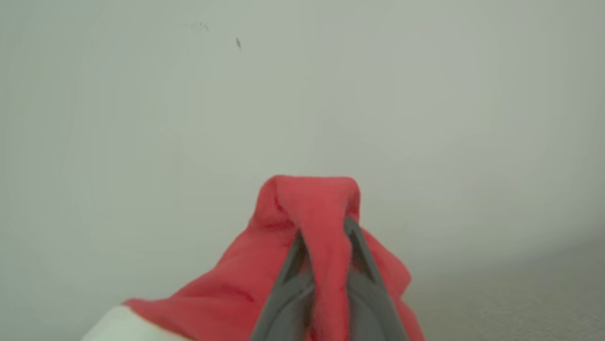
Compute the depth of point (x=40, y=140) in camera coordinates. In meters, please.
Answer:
0.379
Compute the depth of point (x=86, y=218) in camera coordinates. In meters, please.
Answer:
0.412
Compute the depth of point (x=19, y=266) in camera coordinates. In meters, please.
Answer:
0.412
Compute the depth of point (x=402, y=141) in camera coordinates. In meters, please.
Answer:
0.458
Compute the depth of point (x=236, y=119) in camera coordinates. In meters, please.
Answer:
0.411
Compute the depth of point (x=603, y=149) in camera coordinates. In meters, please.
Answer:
0.527
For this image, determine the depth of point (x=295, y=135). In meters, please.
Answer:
0.430
